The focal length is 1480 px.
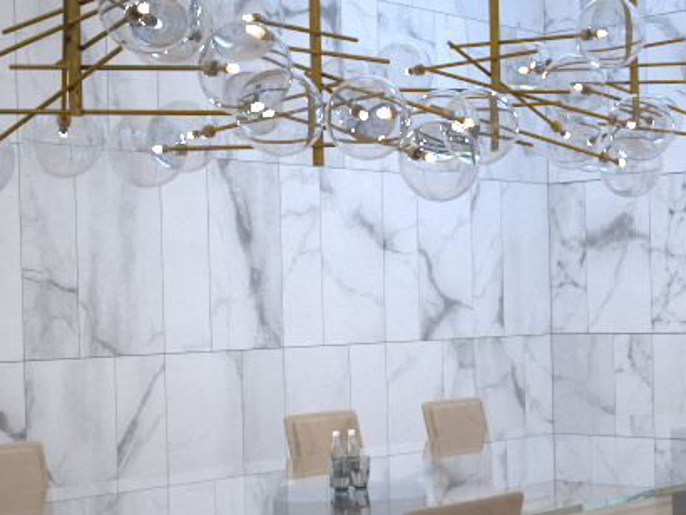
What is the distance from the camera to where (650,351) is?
1155 centimetres

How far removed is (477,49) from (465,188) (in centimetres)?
684

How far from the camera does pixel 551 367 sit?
40.1 ft

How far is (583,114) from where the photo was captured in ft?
21.4

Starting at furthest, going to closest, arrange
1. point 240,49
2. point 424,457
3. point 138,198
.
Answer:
point 138,198, point 424,457, point 240,49

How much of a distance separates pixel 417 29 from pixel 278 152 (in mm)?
6583

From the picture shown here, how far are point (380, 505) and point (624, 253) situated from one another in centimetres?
705

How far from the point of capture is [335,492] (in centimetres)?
548

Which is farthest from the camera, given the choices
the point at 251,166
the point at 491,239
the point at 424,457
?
the point at 491,239

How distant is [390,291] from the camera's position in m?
10.9

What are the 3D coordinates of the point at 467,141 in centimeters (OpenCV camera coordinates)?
(42, -39, 502)

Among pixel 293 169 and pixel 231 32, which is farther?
pixel 293 169

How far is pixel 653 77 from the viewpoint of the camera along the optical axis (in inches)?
455

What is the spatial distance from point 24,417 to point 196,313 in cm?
139

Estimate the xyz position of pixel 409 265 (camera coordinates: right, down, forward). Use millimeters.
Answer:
(494, 57, 11051)

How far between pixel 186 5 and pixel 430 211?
715 centimetres

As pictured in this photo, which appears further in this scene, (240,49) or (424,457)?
(424,457)

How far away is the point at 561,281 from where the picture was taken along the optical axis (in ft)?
40.0

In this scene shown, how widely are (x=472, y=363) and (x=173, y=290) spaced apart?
9.71 ft

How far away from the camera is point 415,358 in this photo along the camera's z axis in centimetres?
1106

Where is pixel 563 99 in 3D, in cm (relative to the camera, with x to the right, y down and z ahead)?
(96, -69, 645)

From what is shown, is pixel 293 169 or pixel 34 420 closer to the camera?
pixel 34 420

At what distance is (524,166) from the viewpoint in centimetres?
1207
